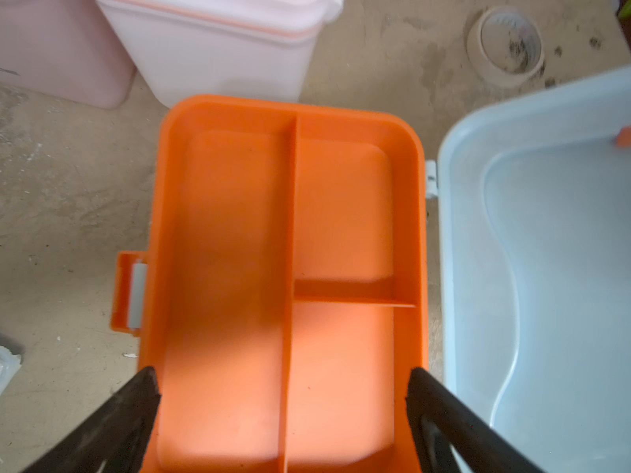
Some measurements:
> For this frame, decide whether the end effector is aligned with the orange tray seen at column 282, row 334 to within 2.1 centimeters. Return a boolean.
false
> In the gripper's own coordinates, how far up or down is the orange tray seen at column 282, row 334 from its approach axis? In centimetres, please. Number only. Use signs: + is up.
-4
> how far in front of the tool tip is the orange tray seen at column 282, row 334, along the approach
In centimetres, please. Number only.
6
